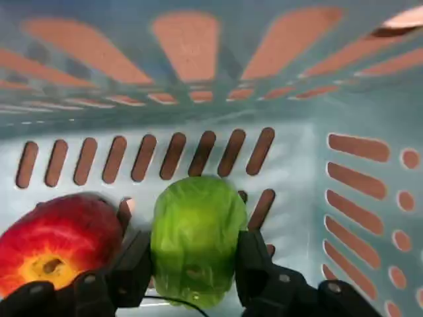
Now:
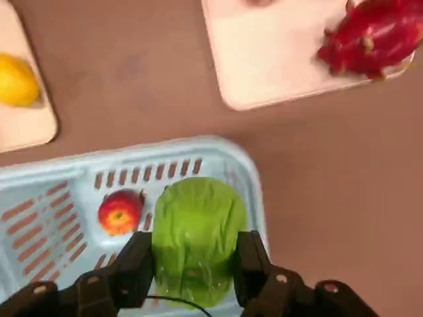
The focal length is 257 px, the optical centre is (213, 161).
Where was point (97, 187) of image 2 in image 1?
[21, 183]
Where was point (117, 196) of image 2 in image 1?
[55, 211]
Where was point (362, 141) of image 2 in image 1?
out of view
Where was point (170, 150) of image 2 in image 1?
out of view
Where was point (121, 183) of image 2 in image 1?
[80, 180]
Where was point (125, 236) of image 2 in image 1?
hidden
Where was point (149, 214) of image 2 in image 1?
hidden
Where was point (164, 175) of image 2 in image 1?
[179, 170]
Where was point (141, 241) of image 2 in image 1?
on the gripper
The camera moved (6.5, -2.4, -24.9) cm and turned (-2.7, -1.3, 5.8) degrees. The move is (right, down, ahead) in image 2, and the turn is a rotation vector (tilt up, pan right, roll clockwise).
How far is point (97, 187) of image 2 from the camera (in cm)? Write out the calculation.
In image 1: (21, 183)
Lens distortion: small
Without the rotation = (21, 183) rotated by (2.7, 1.3, -5.8) degrees = (33, 189)
Disparity in x = 33 − 97 = -64 px
Pixels from centre = 33 − 213 = -180 px
Depth = (focal length × move right − pixels from centre × move ahead) / disparity = (257 × 6.5 − (-180) × (-24.9)) / (-64) = (1670.5 − 4482) / (-64) = -2811.5 / (-64) = 43.9 cm
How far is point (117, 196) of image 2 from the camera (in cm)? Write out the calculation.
In image 1: (55, 211)
Lens distortion: small
Without the rotation = (55, 211) rotated by (2.7, 1.3, -5.8) degrees = (69, 213)
Disparity in x = 69 − 117 = -48 px
Pixels from centre = 69 − 213 = -144 px
Depth = (focal length × move right − pixels from centre × move ahead) / disparity = (257 × 6.5 − (-144) × (-24.9)) / (-48) = (1670.5 − 3585.6) / (-48) = -1915.1 / (-48) = 39.9 cm
